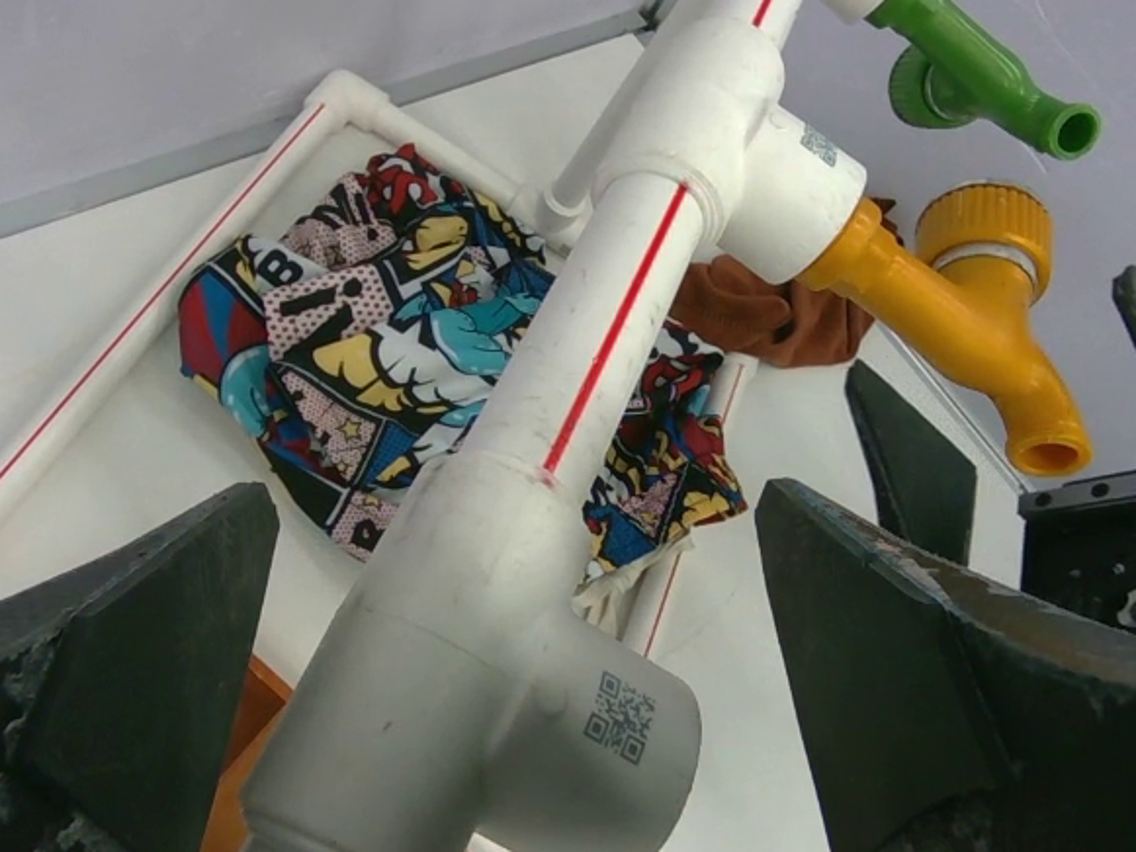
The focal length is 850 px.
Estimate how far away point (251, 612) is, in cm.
13.6
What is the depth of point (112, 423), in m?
0.50
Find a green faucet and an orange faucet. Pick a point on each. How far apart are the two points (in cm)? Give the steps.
Green faucet: at (959, 83), depth ≈ 31.7 cm
Orange faucet: at (953, 298), depth ≈ 22.5 cm
Offset across the image ≈ 10.4 cm
Depth offset = 31.7 - 22.5 = 9.2 cm
Distance = sqrt(offset across the image^2 + depth offset^2) = sqrt(10.4^2 + 9.2^2) = 13.9 cm
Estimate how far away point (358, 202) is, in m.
0.59
